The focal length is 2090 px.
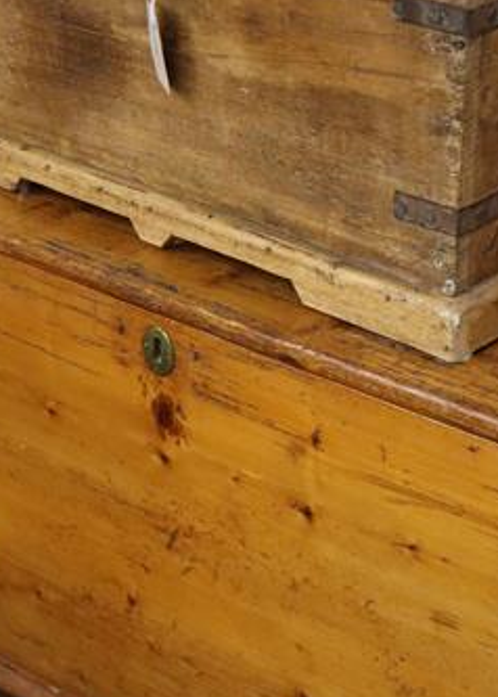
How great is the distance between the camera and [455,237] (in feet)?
4.86

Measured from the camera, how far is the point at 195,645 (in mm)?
1785

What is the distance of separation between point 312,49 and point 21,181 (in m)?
0.37

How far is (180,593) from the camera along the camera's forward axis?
178cm

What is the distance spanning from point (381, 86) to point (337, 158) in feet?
0.25

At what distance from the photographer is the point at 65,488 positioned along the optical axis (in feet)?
6.02

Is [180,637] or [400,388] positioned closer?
[400,388]

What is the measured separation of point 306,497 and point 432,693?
180mm

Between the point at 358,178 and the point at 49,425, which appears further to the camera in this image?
the point at 49,425

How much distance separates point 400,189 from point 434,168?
0.04 metres

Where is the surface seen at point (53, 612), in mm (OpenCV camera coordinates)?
(-179, 241, 1912)

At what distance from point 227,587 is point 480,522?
30cm

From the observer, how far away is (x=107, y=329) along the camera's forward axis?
5.63 feet

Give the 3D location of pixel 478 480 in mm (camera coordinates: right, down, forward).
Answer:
(165, 95, 1496)

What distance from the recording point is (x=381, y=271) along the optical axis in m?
1.54

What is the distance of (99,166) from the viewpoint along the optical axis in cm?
173

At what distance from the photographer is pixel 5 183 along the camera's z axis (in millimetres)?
1799

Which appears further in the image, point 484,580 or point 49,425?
point 49,425

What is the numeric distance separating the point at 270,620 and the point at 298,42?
1.57 ft

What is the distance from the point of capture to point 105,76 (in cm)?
168

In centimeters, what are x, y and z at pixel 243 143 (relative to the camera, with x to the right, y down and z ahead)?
(0, -16, 160)
